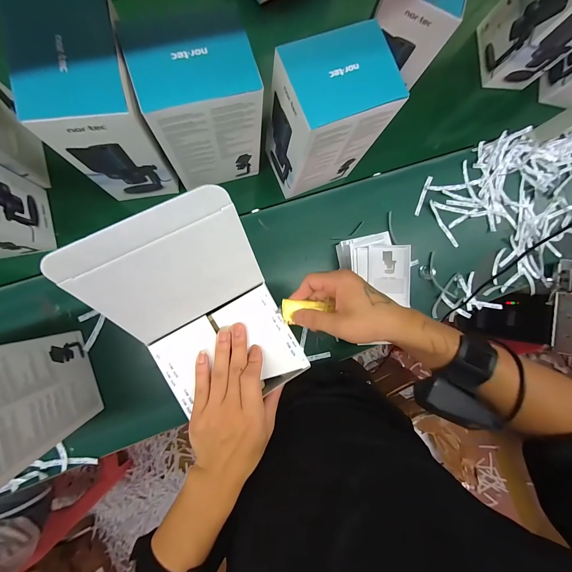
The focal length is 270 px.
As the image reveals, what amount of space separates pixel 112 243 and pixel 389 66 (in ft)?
1.292

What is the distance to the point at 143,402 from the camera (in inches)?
21.37

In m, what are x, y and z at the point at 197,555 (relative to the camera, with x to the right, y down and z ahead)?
(-0.083, 0.253, 0.252)

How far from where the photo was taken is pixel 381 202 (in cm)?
58.4

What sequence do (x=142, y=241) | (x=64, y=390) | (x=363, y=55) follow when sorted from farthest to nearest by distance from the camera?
(x=64, y=390) > (x=363, y=55) > (x=142, y=241)

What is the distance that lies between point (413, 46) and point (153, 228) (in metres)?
0.497

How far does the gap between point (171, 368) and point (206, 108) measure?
12.37 inches

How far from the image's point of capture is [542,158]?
2.057ft

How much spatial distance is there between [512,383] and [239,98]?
0.434 m

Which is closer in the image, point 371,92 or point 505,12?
point 371,92

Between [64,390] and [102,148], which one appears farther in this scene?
[64,390]

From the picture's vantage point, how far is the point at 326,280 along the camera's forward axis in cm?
30.0

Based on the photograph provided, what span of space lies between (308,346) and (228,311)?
0.278 meters

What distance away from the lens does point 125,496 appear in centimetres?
114.2

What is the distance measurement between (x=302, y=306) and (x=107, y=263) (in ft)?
0.641

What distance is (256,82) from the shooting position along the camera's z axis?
329mm

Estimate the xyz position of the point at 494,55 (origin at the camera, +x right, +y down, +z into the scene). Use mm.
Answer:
(465, -514, 599)

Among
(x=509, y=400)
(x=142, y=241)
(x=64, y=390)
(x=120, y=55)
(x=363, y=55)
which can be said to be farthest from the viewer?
(x=64, y=390)

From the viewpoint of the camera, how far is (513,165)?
625 mm

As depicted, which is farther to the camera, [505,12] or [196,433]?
[505,12]

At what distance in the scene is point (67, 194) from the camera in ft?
1.755

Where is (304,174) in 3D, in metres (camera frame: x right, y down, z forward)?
(0.031, -0.191, 0.460)

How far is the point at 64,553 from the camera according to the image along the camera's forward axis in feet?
3.266
